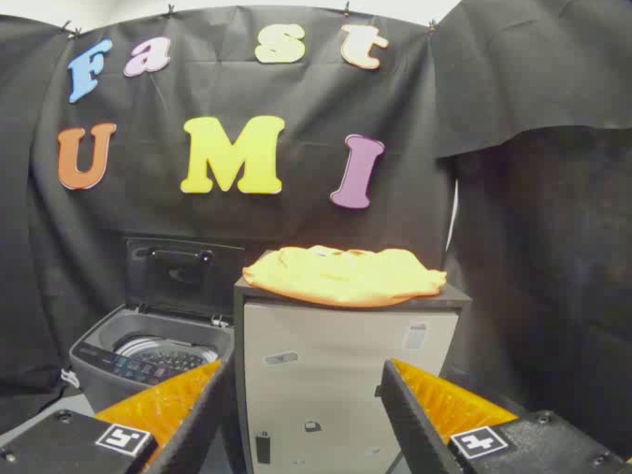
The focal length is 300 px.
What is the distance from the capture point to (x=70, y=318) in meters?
1.01

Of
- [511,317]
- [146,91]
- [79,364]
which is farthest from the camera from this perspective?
[146,91]

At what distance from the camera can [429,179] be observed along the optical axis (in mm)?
1013

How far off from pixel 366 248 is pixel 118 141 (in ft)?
3.52

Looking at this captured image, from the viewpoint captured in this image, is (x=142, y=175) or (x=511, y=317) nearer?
(x=511, y=317)

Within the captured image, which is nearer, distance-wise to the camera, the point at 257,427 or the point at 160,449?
the point at 160,449

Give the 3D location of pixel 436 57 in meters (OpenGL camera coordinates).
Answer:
(0.454, 0.785, -0.872)

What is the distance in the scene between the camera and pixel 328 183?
104.2 cm

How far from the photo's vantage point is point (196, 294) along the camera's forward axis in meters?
0.73

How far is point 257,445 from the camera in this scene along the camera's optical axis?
518 millimetres

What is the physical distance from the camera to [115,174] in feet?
3.14

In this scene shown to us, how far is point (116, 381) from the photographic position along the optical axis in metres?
0.44

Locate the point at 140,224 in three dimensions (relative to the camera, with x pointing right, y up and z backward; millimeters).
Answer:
(-668, 59, -1012)

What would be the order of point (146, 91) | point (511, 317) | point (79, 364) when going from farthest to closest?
point (146, 91)
point (511, 317)
point (79, 364)

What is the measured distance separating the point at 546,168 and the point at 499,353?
593 millimetres

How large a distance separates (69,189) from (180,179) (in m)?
0.55

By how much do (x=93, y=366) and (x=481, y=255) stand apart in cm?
110.7

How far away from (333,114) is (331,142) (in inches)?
4.80

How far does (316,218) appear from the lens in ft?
3.50

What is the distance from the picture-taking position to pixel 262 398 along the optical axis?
48.6 centimetres

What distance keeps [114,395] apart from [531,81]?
1201 mm

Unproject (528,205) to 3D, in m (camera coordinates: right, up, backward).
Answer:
(0.537, 0.098, -0.618)
